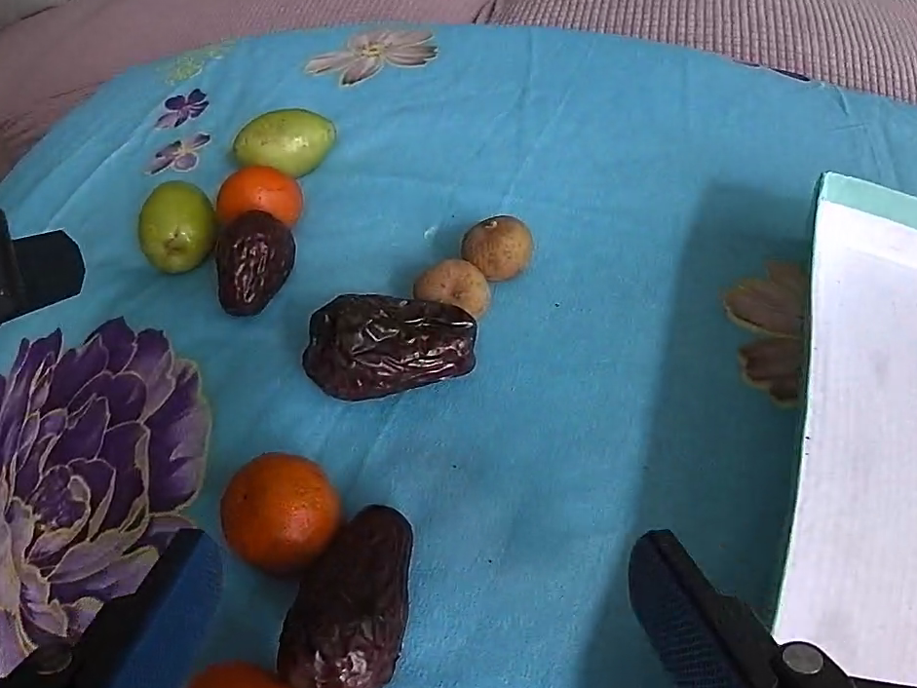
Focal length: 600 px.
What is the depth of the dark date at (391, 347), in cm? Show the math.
True size ≈ 5.3 cm
Endpoints: (306, 347), (474, 347)
Apparent size = 474 - 306 = 168 px
Depth = focal length · true size / apparent size = 600 · 5.3 / 168 = 18.9 cm
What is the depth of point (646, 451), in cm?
16.9
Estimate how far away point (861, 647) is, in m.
0.118
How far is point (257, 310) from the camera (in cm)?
23.5
